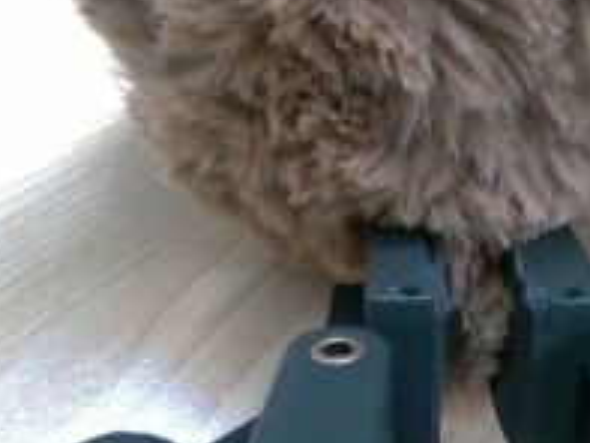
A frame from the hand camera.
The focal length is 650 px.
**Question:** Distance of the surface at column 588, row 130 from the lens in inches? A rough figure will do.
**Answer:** 3 in

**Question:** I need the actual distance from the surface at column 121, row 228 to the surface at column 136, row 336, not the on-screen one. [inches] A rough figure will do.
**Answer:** 1 in

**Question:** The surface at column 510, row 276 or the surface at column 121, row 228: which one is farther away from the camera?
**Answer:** The surface at column 121, row 228

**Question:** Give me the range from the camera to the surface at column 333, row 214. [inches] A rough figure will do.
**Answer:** 4 in

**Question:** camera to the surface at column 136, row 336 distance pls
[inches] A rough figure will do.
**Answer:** 5 in

